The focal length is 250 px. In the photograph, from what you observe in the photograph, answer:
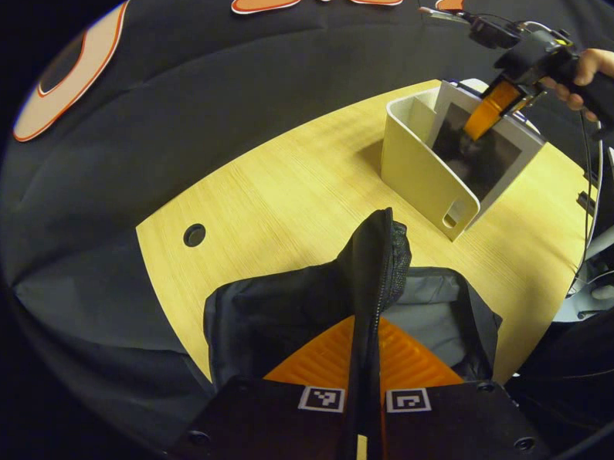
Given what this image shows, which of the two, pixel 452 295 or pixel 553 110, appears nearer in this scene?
pixel 452 295

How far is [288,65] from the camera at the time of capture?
1.299 ft

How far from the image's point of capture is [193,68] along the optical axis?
0.293 meters

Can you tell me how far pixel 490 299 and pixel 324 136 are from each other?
0.570 metres

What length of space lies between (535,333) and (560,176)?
1.914 ft

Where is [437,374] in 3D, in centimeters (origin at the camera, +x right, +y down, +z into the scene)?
(4.6, 6.6, 7.1)

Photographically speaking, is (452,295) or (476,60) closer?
(452,295)

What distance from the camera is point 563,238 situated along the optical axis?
360 mm

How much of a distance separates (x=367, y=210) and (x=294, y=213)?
0.143 m

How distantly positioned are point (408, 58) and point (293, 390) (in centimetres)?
83.6

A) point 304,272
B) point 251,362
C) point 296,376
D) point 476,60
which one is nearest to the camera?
point 296,376

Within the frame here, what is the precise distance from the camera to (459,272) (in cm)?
38.2

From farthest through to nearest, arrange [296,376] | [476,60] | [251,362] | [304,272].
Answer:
[476,60]
[304,272]
[251,362]
[296,376]

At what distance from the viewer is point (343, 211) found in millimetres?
477

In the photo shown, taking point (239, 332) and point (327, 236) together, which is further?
point (327, 236)

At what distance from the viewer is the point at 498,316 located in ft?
1.048

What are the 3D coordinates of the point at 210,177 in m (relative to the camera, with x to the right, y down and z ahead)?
(-0.243, -0.142, 0.565)

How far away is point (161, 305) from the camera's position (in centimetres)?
41.8

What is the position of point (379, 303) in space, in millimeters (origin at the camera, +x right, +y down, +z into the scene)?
(38, 46, 124)

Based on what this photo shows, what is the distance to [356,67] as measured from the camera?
1.618ft

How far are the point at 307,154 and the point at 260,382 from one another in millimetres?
560

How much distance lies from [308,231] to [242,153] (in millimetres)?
298

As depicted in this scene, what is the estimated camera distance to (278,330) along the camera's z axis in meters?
0.334
